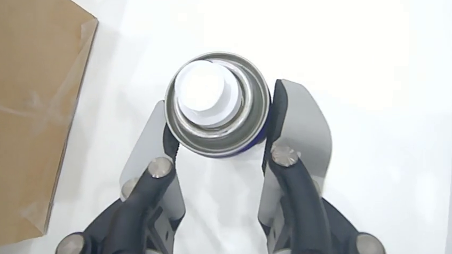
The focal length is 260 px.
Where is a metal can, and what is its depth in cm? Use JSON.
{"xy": [217, 100], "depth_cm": 8.9}
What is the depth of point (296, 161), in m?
0.084
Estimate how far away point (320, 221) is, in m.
0.067
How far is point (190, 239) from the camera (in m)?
0.205
